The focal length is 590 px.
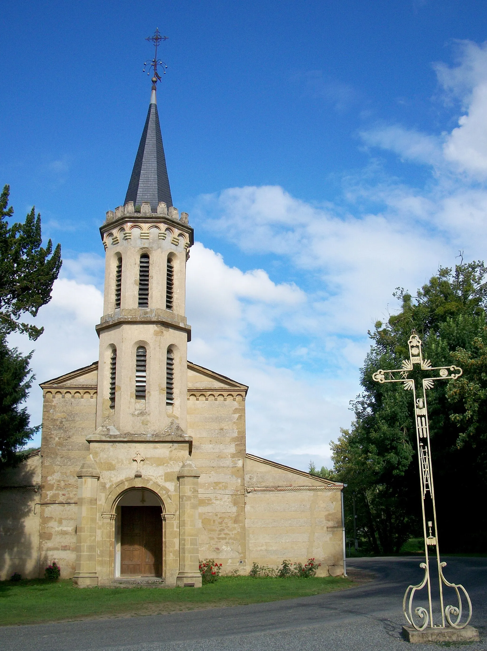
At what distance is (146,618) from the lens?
45.7 ft

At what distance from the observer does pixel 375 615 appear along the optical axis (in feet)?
42.3

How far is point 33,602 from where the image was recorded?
16.8 metres

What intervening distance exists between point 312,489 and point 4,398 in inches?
511

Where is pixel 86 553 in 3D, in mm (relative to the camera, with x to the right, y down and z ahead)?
(-5339, 7747, 20109)

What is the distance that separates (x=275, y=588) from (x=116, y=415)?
332 inches

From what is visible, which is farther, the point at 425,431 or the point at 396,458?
the point at 396,458

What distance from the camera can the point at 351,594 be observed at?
58.9 feet

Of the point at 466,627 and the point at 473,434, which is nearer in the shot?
the point at 466,627

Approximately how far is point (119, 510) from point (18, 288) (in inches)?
407

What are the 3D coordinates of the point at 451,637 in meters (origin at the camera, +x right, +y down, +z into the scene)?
(3.48, 5.22, 9.89)

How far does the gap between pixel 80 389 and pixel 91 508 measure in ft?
20.8

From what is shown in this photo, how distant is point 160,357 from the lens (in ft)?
76.8

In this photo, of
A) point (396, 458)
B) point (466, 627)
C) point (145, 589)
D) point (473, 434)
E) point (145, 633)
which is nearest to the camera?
point (466, 627)

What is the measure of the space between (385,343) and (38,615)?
32.4 m

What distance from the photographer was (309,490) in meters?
25.0

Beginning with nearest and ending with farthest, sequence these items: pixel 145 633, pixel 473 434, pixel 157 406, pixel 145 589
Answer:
pixel 145 633 → pixel 145 589 → pixel 157 406 → pixel 473 434

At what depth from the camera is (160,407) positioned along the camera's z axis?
22.8 metres

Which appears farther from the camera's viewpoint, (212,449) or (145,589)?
(212,449)

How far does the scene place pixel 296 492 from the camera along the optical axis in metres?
24.9

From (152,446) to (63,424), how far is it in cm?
555

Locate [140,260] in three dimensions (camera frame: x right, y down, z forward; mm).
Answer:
(-4325, -2733, 24781)

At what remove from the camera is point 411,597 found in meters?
9.99
